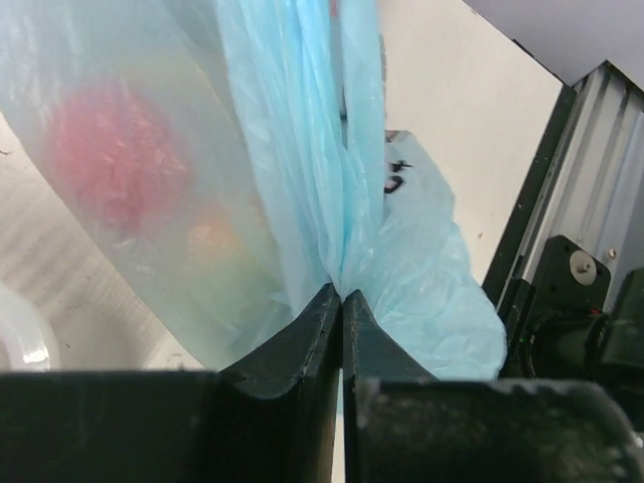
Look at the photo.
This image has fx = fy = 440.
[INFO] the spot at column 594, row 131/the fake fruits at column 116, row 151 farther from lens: spot at column 594, row 131
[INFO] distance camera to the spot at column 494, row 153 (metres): 0.364
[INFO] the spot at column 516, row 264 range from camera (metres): 0.353
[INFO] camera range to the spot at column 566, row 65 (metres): 0.443
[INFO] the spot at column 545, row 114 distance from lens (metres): 0.393
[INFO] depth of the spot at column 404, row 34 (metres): 0.361
